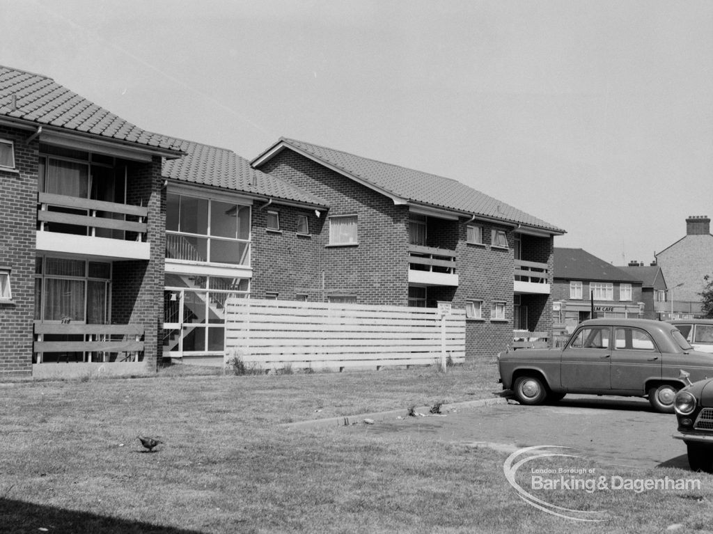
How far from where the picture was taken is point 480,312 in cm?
3447

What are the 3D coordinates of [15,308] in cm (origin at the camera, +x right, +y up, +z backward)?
(-743, -91, -1889)

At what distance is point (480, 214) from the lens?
33.9 metres

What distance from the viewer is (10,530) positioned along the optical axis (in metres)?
5.62

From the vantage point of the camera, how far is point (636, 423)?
1268 centimetres

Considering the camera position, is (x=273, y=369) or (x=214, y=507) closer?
(x=214, y=507)

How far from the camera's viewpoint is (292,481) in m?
7.61

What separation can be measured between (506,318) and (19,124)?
73.1 ft

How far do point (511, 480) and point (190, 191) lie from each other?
66.1 feet

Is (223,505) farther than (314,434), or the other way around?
(314,434)

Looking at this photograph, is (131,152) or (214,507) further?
(131,152)

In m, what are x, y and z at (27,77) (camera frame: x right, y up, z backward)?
(-8.92, 5.13, -23.48)

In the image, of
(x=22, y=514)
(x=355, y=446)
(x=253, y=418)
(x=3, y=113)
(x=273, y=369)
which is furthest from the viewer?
(x=273, y=369)

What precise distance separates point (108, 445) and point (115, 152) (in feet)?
44.5

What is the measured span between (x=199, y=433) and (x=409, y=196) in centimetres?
2141

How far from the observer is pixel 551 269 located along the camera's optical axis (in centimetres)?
4003

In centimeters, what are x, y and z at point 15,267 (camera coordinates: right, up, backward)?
(-749, 0, -1903)

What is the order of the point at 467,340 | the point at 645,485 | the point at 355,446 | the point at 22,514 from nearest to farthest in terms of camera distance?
the point at 22,514 → the point at 645,485 → the point at 355,446 → the point at 467,340

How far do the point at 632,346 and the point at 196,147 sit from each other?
21.9 metres

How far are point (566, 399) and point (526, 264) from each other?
72.8ft

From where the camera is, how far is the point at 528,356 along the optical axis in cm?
1522

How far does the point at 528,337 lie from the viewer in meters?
37.3

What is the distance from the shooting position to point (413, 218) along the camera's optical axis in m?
33.4
